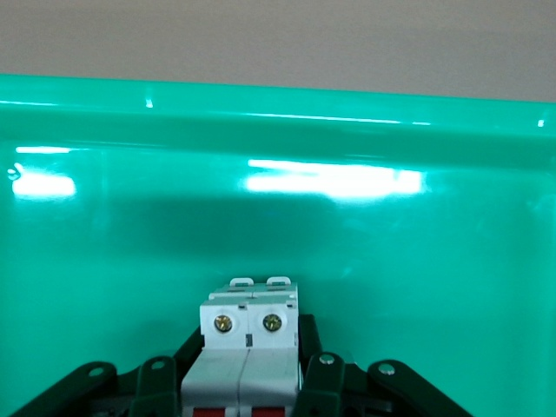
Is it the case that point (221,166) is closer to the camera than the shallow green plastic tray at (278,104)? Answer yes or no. no
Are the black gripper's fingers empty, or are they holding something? They appear to be holding a grey-white electrical part between them.
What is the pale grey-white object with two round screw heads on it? It looks like a two-pole circuit breaker or a similar modular electrical part.
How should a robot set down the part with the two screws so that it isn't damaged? Lower it gently until it is supported, then open the fingers slowly rather than dropping it.
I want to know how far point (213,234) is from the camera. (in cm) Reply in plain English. Close to 16.6 cm.
